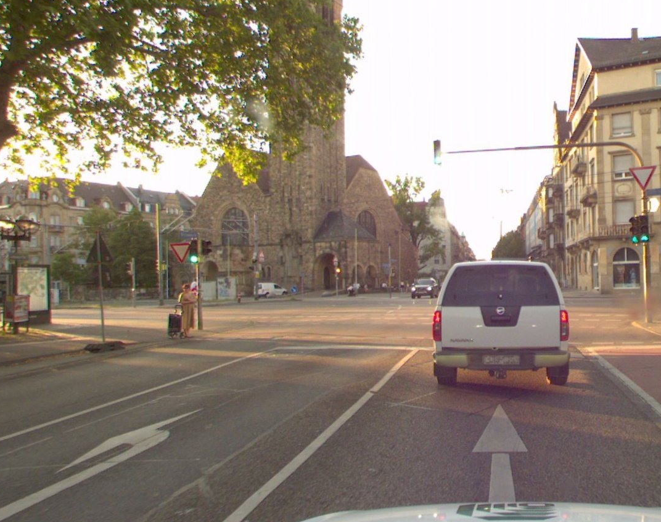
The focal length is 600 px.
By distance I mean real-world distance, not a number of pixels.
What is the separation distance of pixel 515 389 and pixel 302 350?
6476 mm

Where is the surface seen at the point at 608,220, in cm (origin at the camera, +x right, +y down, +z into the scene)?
(2250, -337, 4481)

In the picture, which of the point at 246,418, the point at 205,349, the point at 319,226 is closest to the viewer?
the point at 246,418

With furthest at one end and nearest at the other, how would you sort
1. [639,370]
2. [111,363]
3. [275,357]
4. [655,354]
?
[111,363]
[275,357]
[655,354]
[639,370]

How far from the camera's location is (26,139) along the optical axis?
26.3 m

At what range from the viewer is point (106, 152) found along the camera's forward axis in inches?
1072

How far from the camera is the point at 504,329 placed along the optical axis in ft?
23.4

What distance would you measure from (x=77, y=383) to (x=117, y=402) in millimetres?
2891

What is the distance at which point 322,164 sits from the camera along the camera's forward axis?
267ft

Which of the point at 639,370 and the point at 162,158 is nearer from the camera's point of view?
the point at 639,370

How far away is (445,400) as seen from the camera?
723 centimetres

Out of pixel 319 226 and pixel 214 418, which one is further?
pixel 319 226

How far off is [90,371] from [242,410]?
22.2 ft

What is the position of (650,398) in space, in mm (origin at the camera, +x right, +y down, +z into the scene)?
(3881, 1670, 6554)

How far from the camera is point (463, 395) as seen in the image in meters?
7.39

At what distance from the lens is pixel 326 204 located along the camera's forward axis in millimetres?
81428

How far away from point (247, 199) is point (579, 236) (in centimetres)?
4834

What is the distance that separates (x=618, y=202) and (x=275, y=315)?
97.9ft

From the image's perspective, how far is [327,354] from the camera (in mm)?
12544

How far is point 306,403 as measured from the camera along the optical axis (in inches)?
297

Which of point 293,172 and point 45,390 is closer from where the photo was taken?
point 45,390

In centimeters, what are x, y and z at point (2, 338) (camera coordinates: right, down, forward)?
(-935, 235, 2145)

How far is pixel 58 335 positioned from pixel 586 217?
43.8 metres
